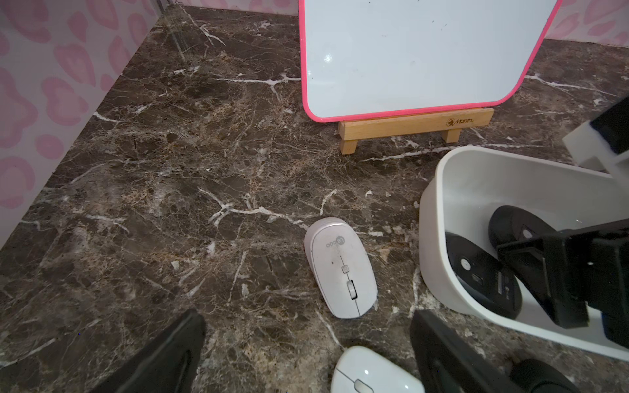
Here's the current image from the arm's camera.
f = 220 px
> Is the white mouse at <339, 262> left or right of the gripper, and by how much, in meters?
0.032 m to the right, more or less.
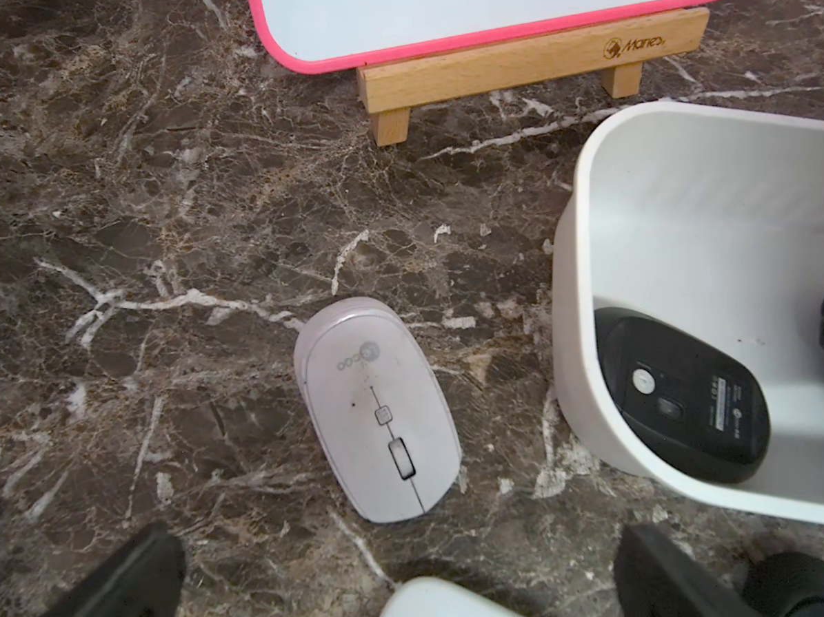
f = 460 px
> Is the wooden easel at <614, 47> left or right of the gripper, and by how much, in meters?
0.113 m to the right, more or less.
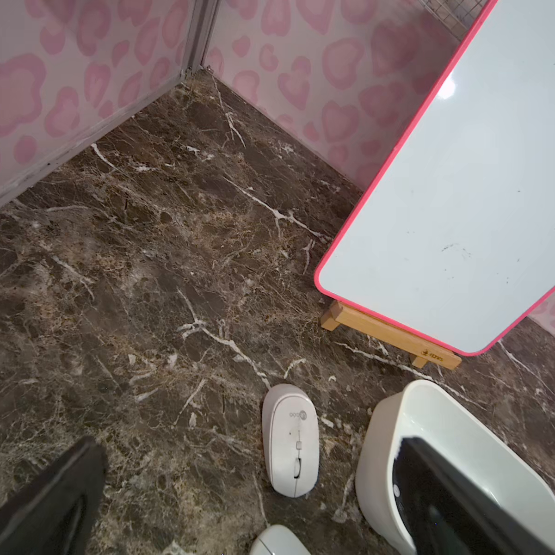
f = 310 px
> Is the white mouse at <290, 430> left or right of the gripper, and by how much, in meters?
0.039 m to the right, more or less.
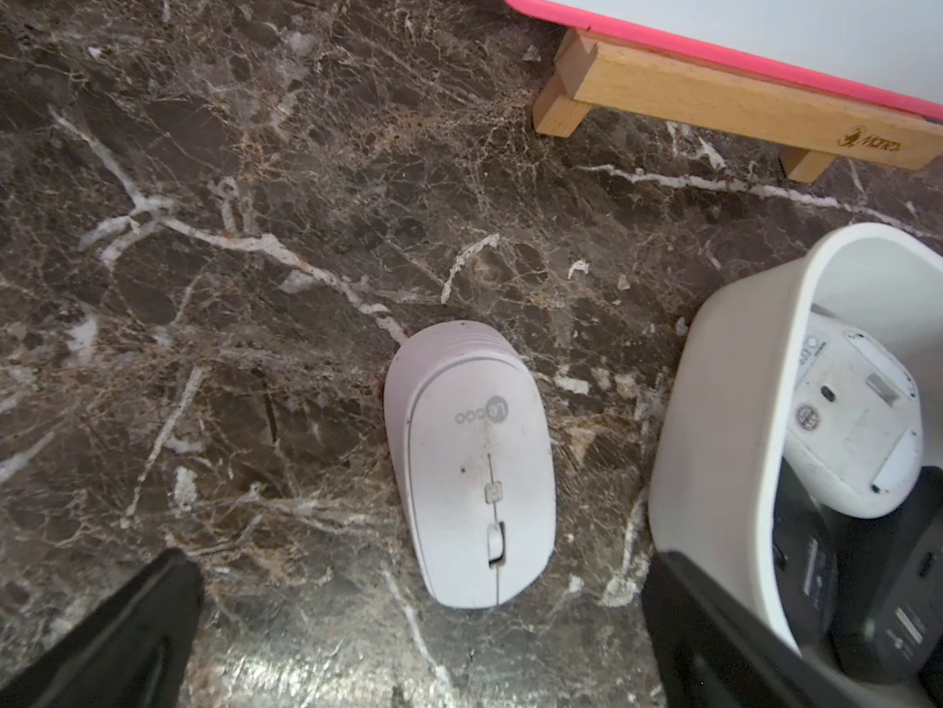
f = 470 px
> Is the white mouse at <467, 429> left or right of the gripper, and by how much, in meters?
0.015 m to the right, more or less.
